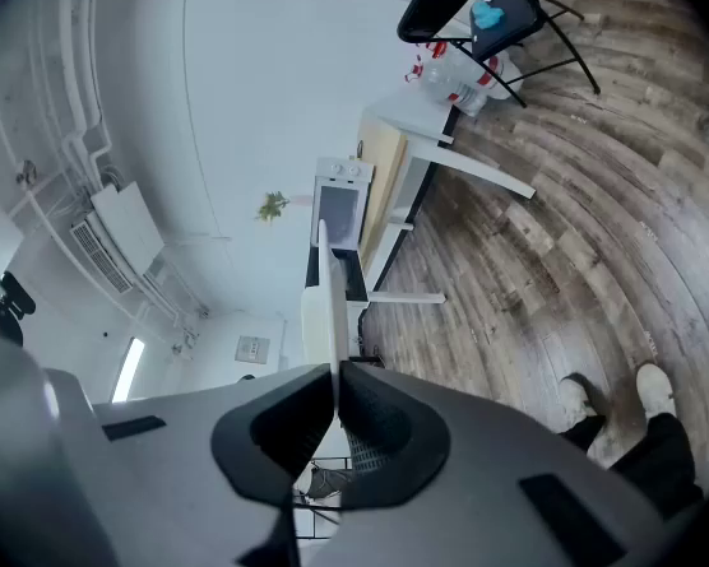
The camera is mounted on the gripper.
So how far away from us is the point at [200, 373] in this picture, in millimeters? 2538 mm
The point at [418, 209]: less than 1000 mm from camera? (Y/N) N
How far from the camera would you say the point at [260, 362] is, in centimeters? 292.6 cm
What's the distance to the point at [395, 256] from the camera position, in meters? 2.205 m
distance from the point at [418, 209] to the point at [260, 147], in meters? 1.500 m
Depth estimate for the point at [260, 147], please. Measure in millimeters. 1205 mm
